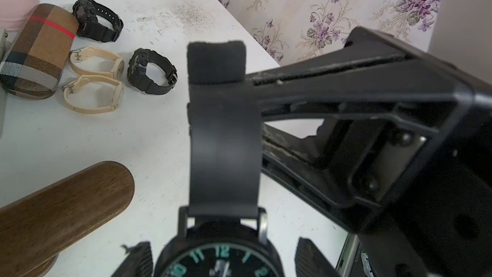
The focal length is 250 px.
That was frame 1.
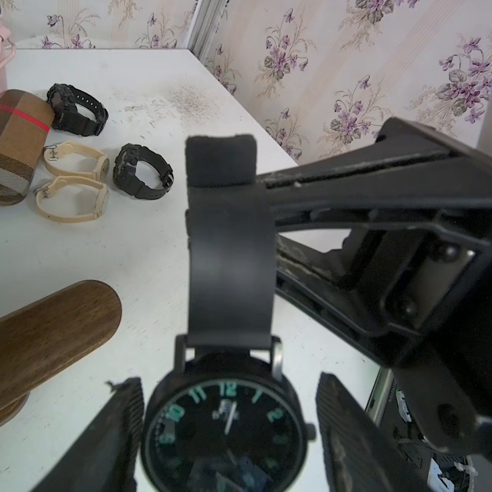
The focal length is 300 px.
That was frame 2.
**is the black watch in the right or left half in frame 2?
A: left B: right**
A

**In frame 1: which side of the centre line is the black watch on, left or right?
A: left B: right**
A

